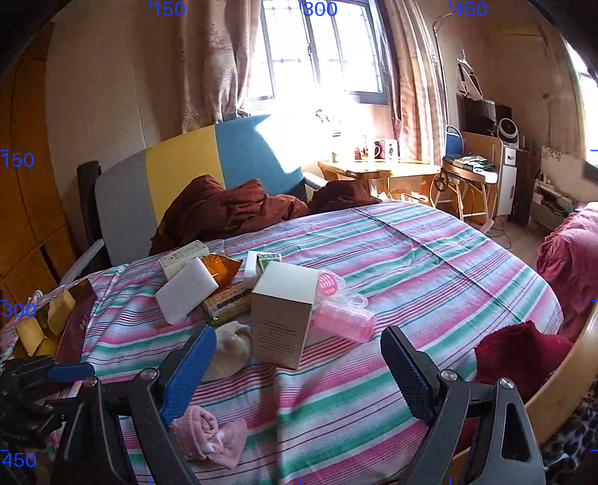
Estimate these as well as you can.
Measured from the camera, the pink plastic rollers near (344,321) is 0.24 m away.
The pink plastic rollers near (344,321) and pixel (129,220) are 1.17 m apart.
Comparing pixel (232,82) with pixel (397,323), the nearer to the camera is pixel (397,323).
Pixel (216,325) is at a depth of 0.30 m.
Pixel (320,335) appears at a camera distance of 0.26 m.
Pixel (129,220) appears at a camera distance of 0.92 m.
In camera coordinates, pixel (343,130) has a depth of 1.16 m.
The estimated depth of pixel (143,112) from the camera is 0.90 m.
